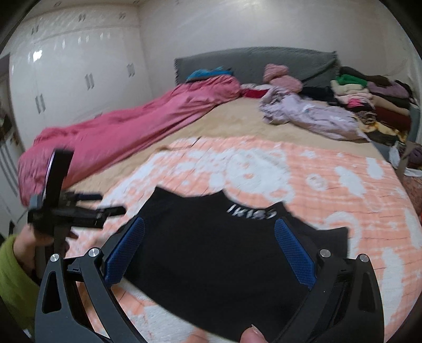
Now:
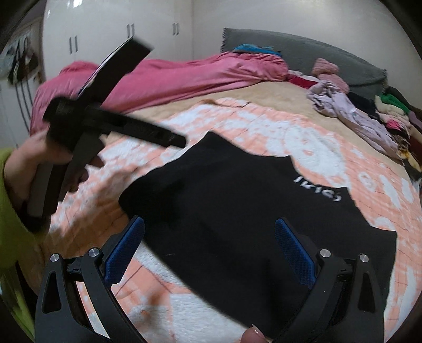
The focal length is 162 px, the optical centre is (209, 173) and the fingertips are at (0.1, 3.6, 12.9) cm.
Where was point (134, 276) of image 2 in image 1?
[122, 299]
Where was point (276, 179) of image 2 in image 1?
[213, 214]
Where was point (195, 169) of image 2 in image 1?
[148, 220]
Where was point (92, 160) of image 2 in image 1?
[69, 235]
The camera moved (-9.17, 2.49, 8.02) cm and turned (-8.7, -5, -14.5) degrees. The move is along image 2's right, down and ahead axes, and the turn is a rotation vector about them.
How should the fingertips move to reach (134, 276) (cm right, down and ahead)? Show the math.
Same point in image 1: (122, 299)
Lens distortion: too large to triangulate
Estimated depth ≈ 14.0 cm
Right of the camera ≈ -8.5 cm
Down from the camera ≈ 11.7 cm
Offset = (right, down, depth) − fingertips = (-8.5, 11.7, 14.0) − (0.1, 3.6, 12.9) = (-8.6, 8.1, 1.1) cm
Between the fingers? no
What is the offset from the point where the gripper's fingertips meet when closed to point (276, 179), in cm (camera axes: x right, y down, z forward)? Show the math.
Same point in image 1: (213, 214)
Lens distortion: too large to triangulate
Estimated depth ≈ 24.1 cm
Right of the camera ≈ 10.6 cm
Down from the camera ≈ 0.9 cm
Offset = (right, down, depth) − fingertips = (10.6, 0.9, 24.1) − (0.1, 3.6, 12.9) = (10.5, -2.7, 11.2) cm
Between the fingers? no
